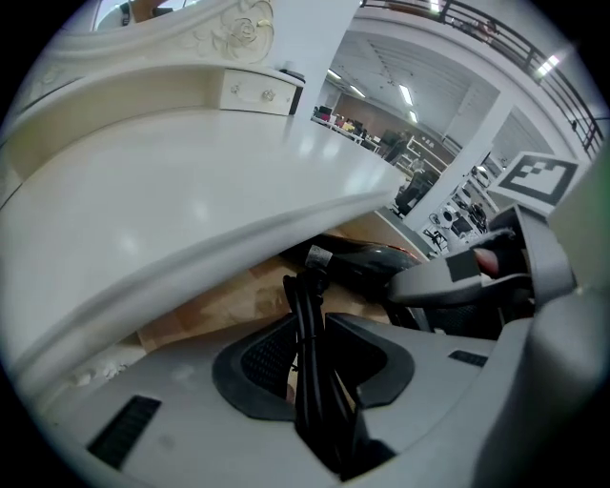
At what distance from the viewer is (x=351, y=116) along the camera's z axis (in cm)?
370.2

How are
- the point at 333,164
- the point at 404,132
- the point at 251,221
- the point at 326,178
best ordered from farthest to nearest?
the point at 404,132, the point at 333,164, the point at 326,178, the point at 251,221

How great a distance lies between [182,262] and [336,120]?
567.0cm

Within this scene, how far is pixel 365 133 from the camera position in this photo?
385.1 centimetres

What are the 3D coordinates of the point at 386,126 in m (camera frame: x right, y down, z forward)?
(2.480, -3.728, 3.418)

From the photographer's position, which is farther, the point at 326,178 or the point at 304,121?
the point at 304,121

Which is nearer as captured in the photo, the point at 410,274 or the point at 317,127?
the point at 410,274

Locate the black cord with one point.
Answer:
(303, 306)

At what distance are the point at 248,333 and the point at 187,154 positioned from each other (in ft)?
0.365

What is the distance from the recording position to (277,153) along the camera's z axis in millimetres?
100

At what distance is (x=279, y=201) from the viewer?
2.53 inches

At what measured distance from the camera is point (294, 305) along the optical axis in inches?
4.12

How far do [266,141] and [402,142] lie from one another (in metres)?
5.378

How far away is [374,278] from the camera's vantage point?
0.139 metres

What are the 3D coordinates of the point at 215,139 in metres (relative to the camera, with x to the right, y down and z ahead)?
(-0.074, -0.085, 0.089)

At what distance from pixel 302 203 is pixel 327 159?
9.1cm

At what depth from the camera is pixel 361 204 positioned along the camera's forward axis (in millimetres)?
107

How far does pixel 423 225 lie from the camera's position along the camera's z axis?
6.101ft
